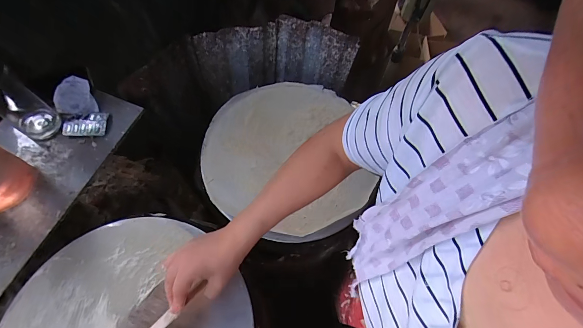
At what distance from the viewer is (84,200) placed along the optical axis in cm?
73.4

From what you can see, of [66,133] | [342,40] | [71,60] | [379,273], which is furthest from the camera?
[71,60]

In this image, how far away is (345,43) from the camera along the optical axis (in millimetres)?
742

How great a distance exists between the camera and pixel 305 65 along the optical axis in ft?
2.81

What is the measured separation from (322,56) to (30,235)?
2.413ft

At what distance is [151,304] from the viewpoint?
0.46 m

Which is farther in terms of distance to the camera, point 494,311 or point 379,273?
point 379,273

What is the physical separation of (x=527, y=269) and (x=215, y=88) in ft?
2.75

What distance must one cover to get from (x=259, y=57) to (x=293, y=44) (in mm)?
100

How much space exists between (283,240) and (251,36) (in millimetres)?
502

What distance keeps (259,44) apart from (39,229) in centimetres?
60.7

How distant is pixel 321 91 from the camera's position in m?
0.71

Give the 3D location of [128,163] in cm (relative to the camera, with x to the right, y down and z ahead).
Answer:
(-43.6, -0.1, 80.8)

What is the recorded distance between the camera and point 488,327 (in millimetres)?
203

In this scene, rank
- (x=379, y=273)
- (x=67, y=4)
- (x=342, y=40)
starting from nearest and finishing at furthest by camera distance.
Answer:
(x=379, y=273)
(x=342, y=40)
(x=67, y=4)

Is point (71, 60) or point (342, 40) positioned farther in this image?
point (71, 60)

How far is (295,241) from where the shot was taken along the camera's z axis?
1.830ft

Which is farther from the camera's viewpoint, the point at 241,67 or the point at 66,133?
the point at 241,67

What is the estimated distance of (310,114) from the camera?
68.3cm

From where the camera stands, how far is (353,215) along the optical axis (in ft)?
1.87

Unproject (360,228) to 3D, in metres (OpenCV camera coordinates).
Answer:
(0.073, 0.068, 0.321)

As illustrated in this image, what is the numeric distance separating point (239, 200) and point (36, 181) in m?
0.37

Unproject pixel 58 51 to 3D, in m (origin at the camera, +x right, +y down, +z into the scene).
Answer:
(-0.688, -0.332, 0.894)
